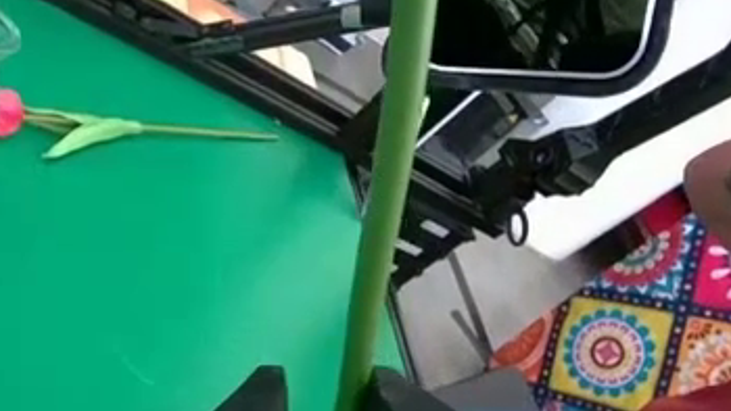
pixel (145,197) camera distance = 485 millimetres
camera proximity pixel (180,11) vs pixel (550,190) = pixel (180,11)
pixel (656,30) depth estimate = 130 millimetres
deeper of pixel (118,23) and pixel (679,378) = pixel (679,378)
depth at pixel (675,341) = 1939 millimetres
